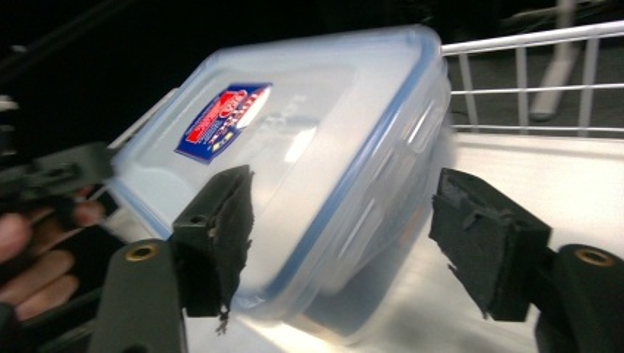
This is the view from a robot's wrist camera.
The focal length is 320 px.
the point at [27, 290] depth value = 22.4 centimeters
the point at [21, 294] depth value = 22.2 centimeters
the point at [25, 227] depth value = 20.4 centimeters
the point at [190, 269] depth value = 7.8 centimeters
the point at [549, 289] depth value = 6.8 centimeters
